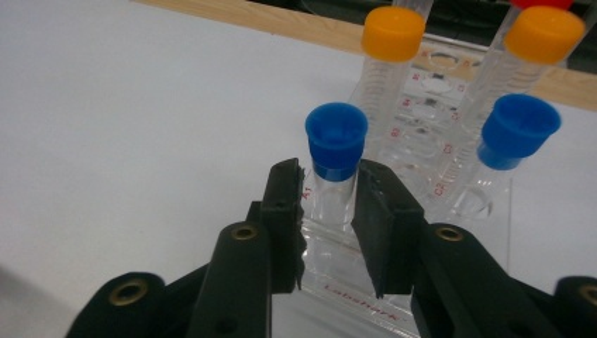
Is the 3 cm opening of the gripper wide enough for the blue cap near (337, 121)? yes
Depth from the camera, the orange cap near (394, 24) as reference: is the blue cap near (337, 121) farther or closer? closer
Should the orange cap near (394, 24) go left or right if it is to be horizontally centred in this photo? left
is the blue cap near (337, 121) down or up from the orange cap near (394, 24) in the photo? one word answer down
